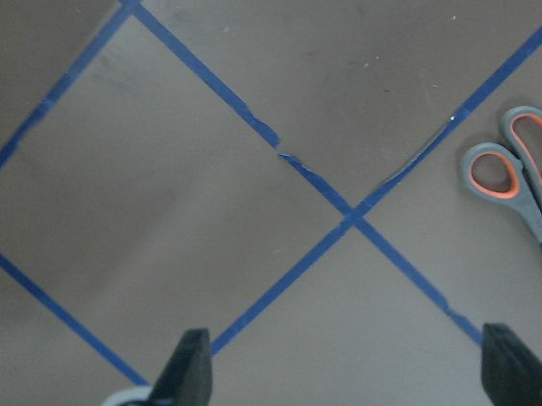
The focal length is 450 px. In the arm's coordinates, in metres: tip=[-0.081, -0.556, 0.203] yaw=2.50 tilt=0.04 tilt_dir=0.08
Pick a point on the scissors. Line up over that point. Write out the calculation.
Scissors: at (537, 198)
Where the gripper would land: (335, 215)
Error right in the image: about 0.154 m
Error up in the image: about 0.013 m
Image right, in the arm's axes = (cos(yaw), sin(yaw)) = (cos(2.50), sin(2.50)) = (-0.801, 0.598)
Image up, in the arm's axes = (-sin(yaw), cos(yaw)) = (-0.598, -0.801)
Move = error right * image right + error up * image up = 0.154 * (-0.801, 0.598) + 0.013 * (-0.598, -0.801) = (-0.131, 0.082) m
New position = tip + move = (-0.081, -0.556) + (-0.131, 0.082) = (-0.212, -0.474) m
Length of the move = sqrt((-0.131)^2 + 0.082^2) = 0.155 m
Lined up before the move (within 0.02 m)? 0.155 >= 0.02, so no
